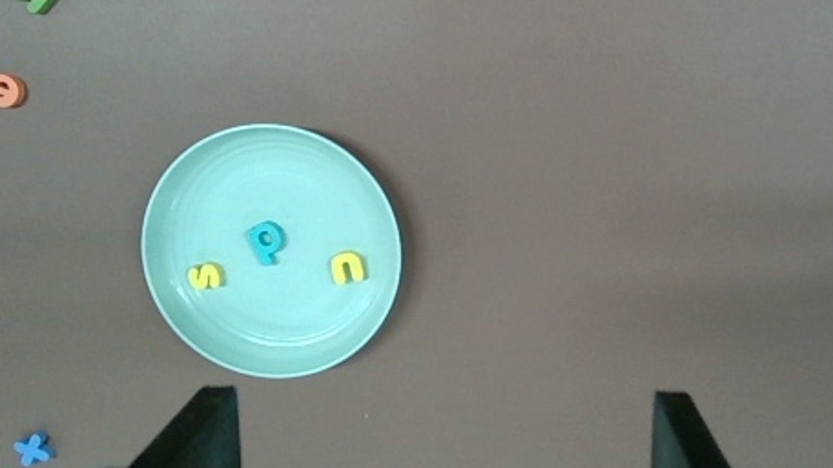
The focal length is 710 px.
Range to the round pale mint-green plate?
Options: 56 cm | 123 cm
56 cm
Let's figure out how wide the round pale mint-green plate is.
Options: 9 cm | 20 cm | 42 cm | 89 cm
20 cm
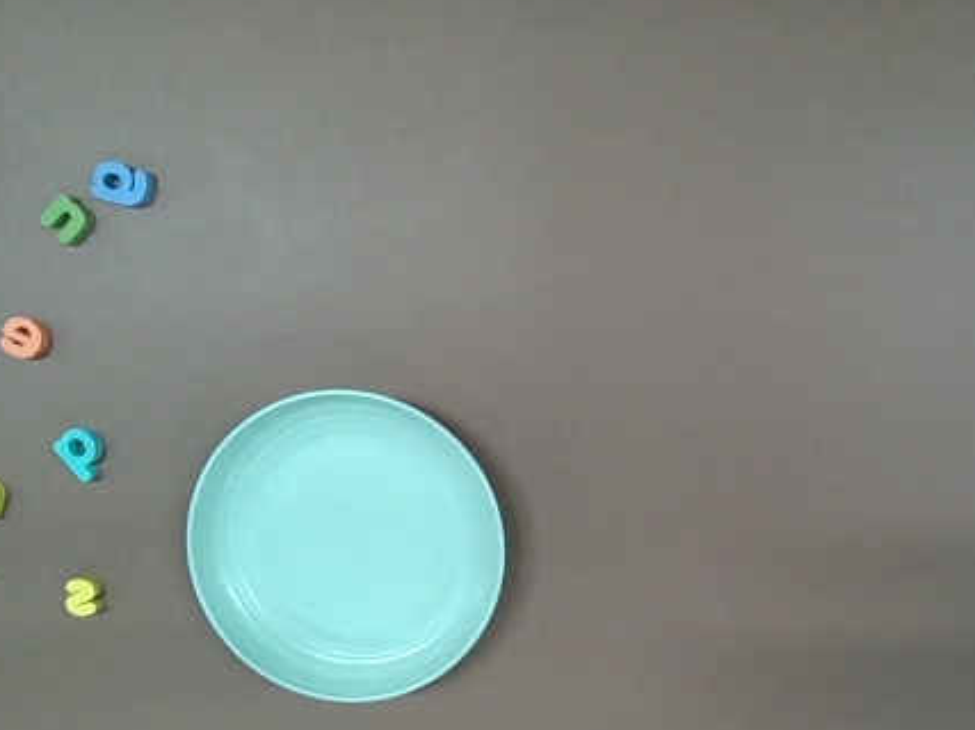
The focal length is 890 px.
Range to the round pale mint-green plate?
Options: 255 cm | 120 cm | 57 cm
57 cm
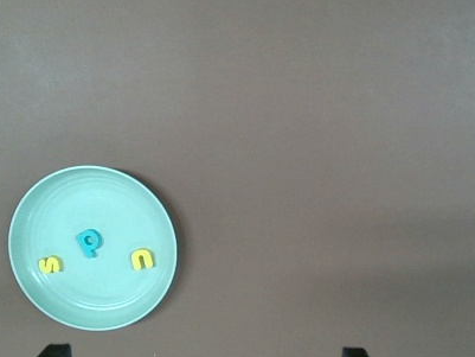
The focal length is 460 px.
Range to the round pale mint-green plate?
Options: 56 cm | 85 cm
56 cm
